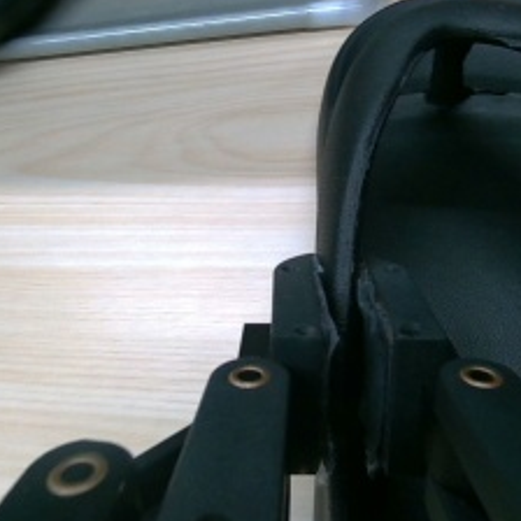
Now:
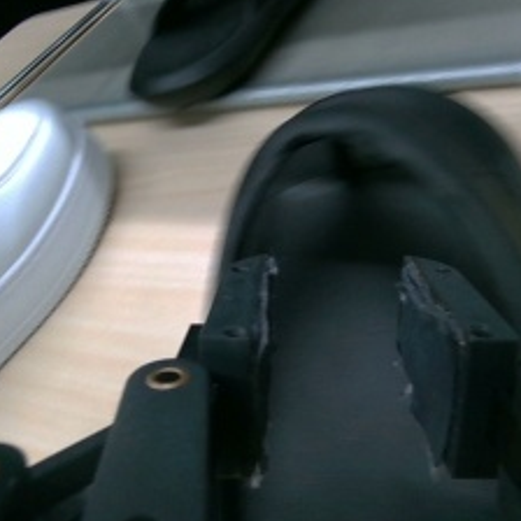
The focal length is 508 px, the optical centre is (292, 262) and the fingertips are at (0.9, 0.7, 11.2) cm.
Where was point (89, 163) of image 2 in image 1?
out of view
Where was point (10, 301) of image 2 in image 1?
out of view
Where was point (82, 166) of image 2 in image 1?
out of view
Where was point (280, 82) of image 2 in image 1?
[70, 28]
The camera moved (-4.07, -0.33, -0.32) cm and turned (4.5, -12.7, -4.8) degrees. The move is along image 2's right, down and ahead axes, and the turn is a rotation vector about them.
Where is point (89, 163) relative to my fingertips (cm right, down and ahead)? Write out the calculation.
Same point in image 1: out of view, so can't triangulate
Depth by eye ≈ 28.1 cm
Right of the camera = (x - centre x) × depth / focal length = (89 - 292) × 28.1 / 508 = -11.2 cm
Down from the camera = (y - centre y) × depth / focal length = (163 - 262) × 28.1 / 508 = -5.5 cm
From the fingertips = (right, down, depth) - fingertips = (-11.2, -5.5, 28.1) - (0.9, 0.7, 11.2) = (-12.1, -6.2, 16.9) cm
If I closed now, would that point be between the fingertips? no
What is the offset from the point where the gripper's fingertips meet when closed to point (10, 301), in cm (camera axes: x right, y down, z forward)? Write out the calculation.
Same point in image 1: out of view, so can't triangulate
Depth by eye ≈ 23.1 cm
Right of the camera = (x - centre x) × depth / focal length = (10 - 292) × 23.1 / 508 = -12.8 cm
Down from the camera = (y - centre y) × depth / focal length = (301 - 262) × 23.1 / 508 = 1.8 cm
From the fingertips = (right, down, depth) - fingertips = (-12.8, 1.8, 23.1) - (0.9, 0.7, 11.2) = (-13.7, 1.1, 11.9) cm
If I closed now, would that point be between the fingertips? no
